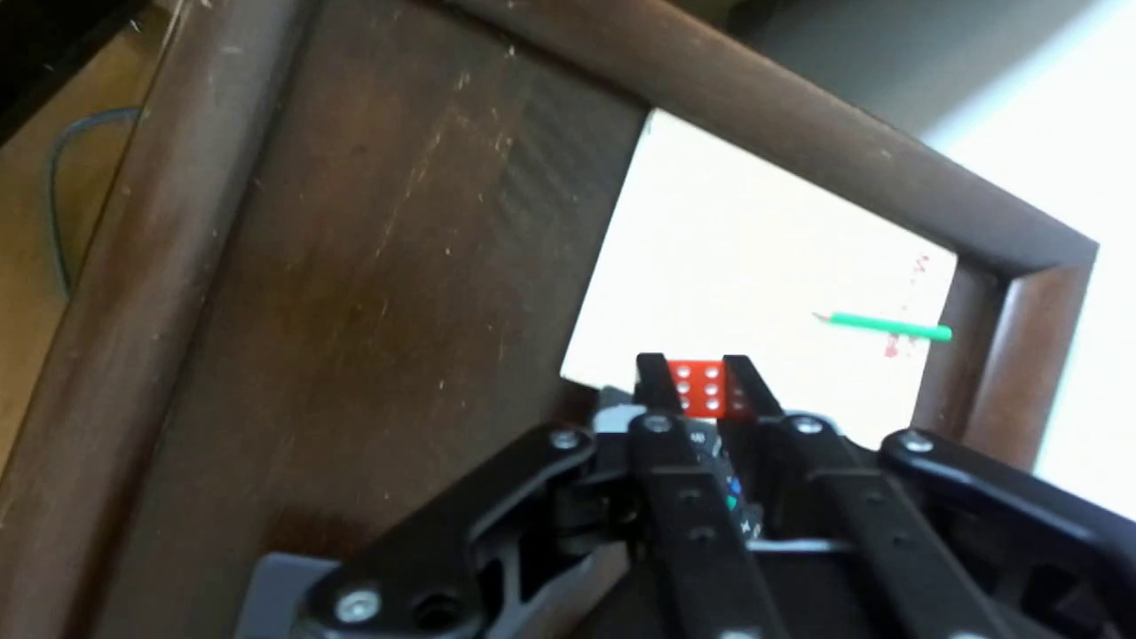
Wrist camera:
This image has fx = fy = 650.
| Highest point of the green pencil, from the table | 2.0 cm |
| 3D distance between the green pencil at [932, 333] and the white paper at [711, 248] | 13.2 cm |
